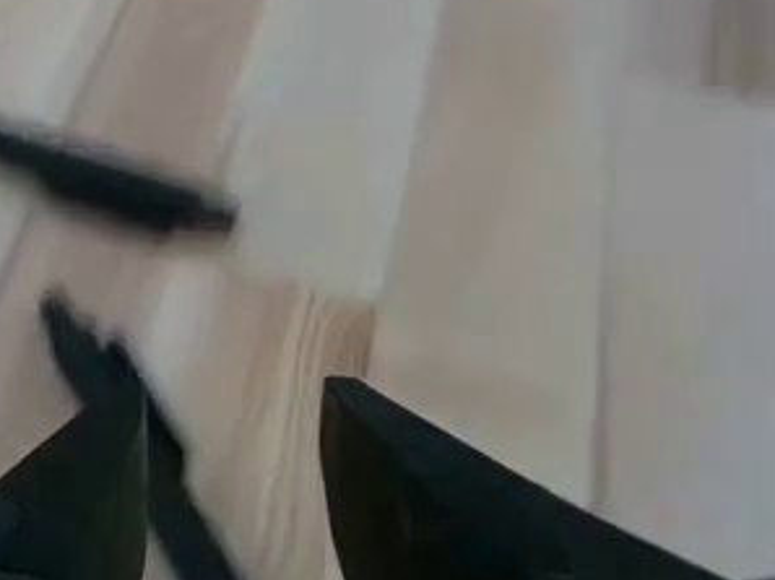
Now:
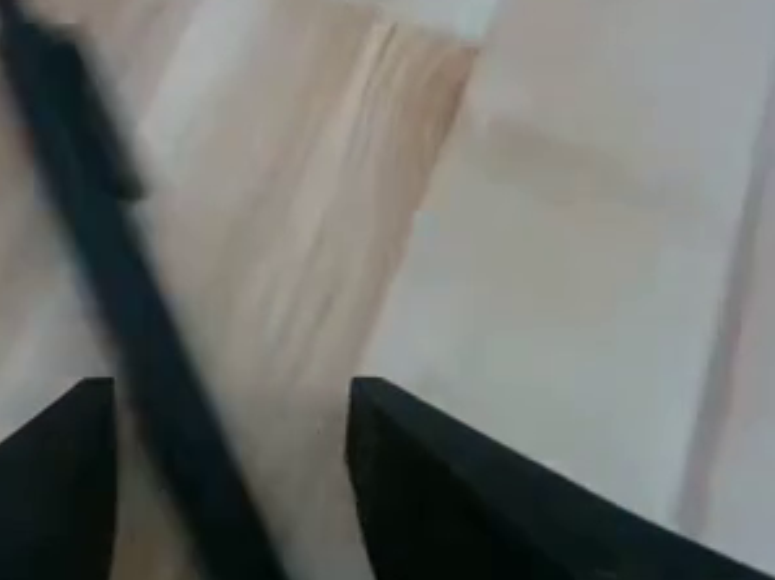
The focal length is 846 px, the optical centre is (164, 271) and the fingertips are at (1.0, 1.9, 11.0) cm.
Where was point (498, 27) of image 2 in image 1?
[389, 288]
